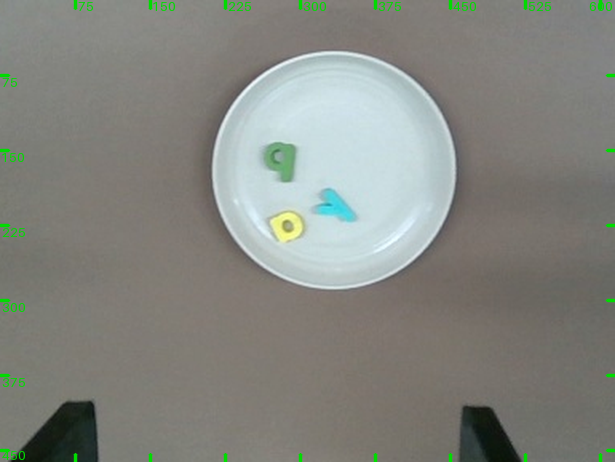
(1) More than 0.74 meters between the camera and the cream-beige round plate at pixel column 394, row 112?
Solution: No
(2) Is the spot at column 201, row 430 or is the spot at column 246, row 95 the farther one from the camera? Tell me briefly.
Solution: The spot at column 201, row 430 lies farther out.
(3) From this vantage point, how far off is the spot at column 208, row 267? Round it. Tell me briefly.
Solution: Looks like 0.56 meters.
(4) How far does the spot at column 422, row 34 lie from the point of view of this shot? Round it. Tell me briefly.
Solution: 0.49 meters, roughly.
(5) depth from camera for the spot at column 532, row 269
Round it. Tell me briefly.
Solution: It's about 0.54 meters away.
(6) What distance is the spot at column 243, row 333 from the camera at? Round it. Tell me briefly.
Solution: 0.57 meters or so.
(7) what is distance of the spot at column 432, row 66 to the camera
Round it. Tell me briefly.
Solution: Estimated at 0.50 meters.
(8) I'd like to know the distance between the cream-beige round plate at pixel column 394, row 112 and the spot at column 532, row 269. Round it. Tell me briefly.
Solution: 0.19 meters or so.
